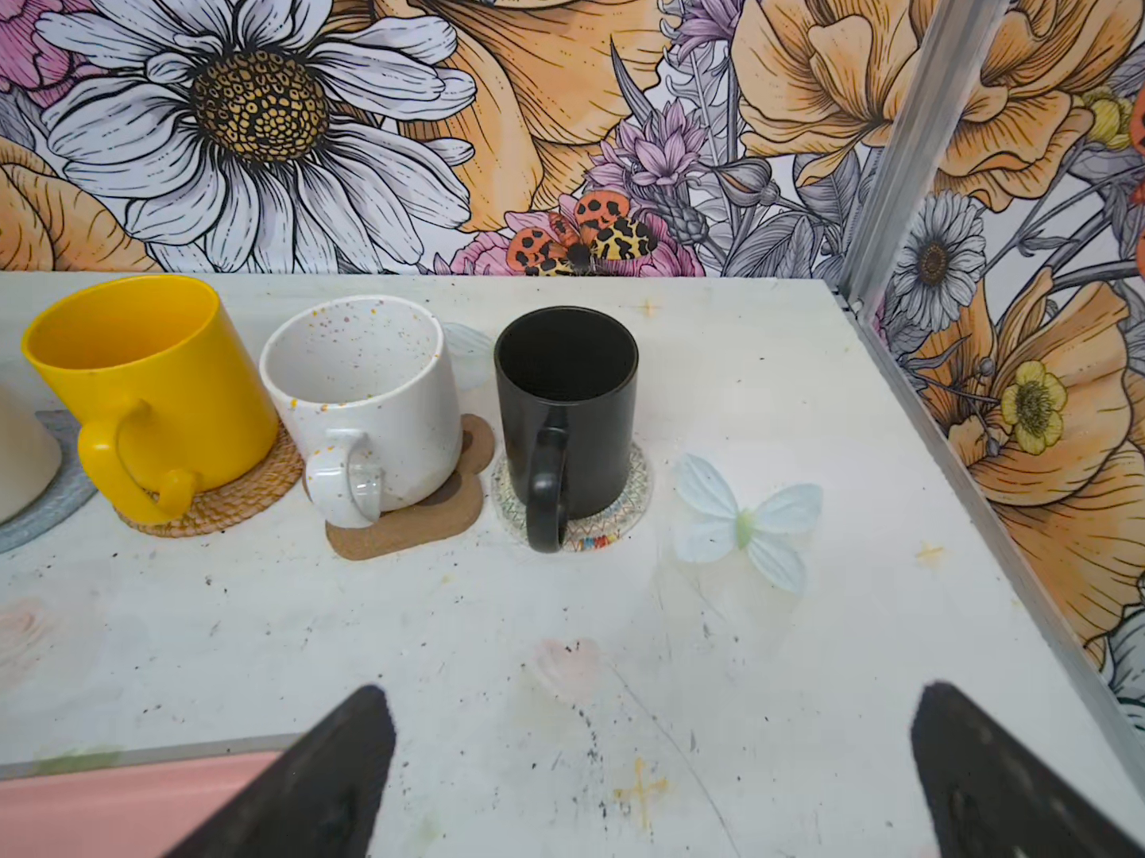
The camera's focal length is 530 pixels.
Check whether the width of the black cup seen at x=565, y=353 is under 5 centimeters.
No

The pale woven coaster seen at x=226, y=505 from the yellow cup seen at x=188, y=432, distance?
Approx. 5.6 centimeters

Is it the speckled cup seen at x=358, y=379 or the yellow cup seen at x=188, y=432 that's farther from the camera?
The speckled cup

